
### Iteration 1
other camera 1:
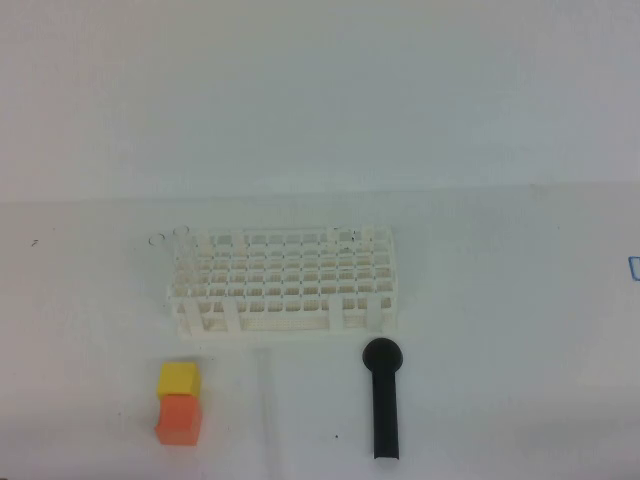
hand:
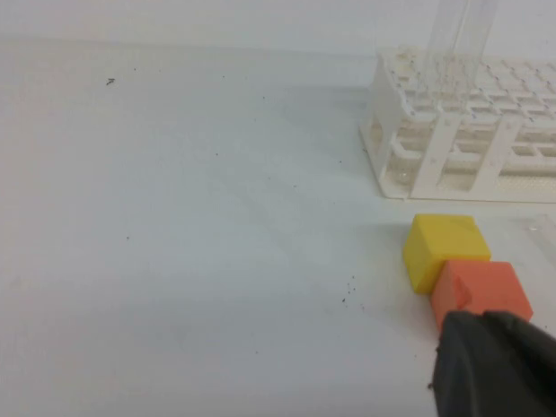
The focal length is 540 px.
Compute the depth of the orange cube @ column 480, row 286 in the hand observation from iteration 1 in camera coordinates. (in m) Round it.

0.26 meters

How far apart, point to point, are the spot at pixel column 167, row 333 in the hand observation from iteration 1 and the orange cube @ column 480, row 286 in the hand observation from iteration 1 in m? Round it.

0.15 meters


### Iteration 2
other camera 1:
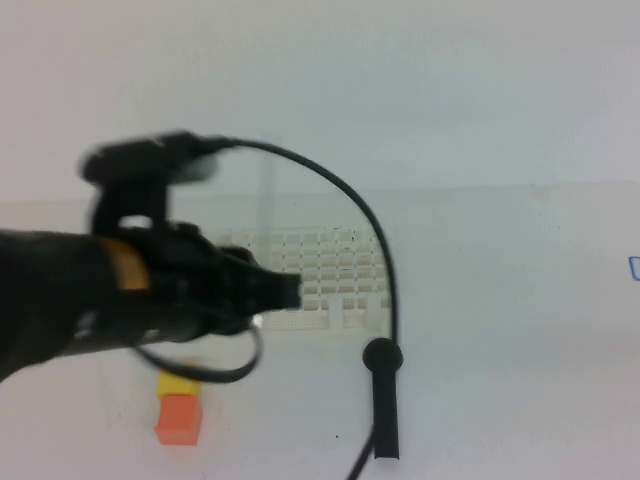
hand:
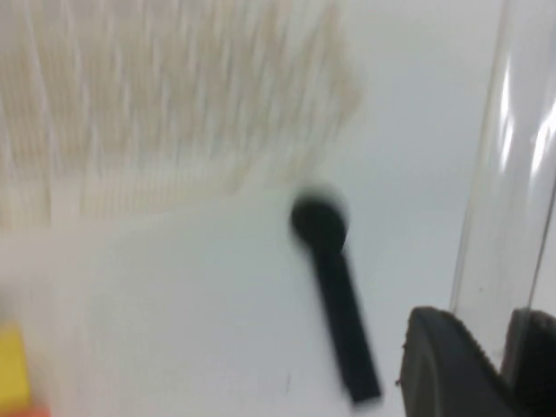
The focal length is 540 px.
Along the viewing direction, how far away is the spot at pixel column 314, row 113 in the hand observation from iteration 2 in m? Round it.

0.43 meters

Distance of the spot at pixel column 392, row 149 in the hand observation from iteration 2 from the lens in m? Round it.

0.45 meters

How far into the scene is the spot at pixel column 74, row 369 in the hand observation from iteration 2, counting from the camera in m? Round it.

0.35 meters

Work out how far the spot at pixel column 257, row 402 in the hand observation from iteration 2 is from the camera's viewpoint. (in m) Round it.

0.36 meters

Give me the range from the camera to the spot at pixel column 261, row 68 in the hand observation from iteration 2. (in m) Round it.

0.43 meters

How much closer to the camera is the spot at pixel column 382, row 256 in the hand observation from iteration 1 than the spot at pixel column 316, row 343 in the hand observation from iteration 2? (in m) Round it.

0.06 meters

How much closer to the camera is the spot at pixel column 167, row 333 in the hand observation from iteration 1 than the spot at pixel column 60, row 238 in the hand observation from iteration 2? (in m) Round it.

0.11 meters

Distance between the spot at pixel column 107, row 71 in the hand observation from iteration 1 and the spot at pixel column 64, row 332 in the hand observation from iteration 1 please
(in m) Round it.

0.29 meters

